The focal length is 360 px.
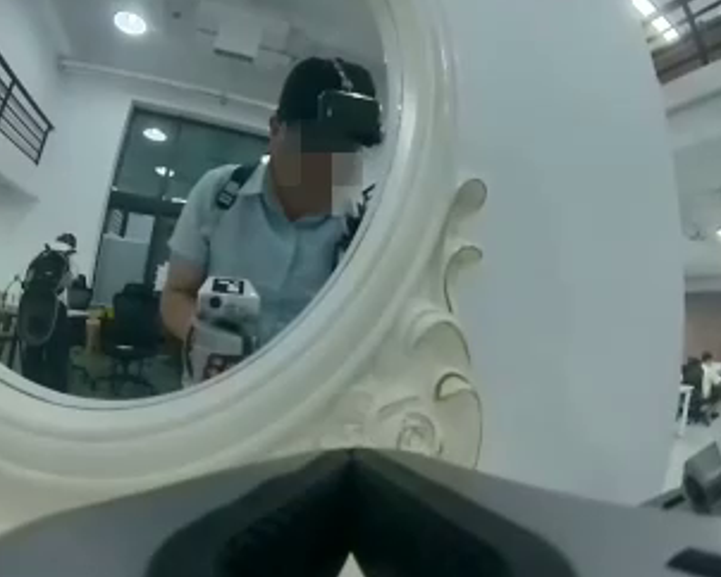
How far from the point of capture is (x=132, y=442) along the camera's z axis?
0.191 metres

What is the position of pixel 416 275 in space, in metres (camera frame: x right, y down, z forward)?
(0.043, -0.010, 0.275)

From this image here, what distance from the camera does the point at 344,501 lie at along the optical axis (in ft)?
0.326

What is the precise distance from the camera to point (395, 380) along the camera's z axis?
11.01 inches

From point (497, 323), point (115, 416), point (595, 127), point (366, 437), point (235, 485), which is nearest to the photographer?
point (235, 485)

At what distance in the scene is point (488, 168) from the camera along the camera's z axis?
34.3 centimetres

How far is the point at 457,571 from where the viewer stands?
0.211 feet

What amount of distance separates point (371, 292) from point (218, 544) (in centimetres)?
20.9

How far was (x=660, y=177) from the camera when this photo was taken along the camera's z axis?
1.824 ft

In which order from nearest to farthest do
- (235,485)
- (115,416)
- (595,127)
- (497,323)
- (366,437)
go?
(235,485)
(115,416)
(366,437)
(497,323)
(595,127)

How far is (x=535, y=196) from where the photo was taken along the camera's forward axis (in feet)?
1.229

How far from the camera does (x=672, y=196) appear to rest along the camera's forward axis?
57.6 cm

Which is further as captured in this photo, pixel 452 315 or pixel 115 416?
pixel 452 315

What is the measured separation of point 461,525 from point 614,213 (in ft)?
1.797

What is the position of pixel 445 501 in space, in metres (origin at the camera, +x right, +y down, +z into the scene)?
(0.020, 0.050, 0.076)

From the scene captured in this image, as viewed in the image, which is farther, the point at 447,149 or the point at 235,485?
the point at 447,149

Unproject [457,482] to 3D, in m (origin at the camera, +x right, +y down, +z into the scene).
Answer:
(0.025, 0.051, 0.086)

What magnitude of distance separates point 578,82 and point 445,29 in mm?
285

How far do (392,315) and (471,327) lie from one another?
0.319 feet

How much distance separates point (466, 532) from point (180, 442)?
0.199 meters

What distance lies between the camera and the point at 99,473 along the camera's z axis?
0.181 metres

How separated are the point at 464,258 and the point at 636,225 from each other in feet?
1.328
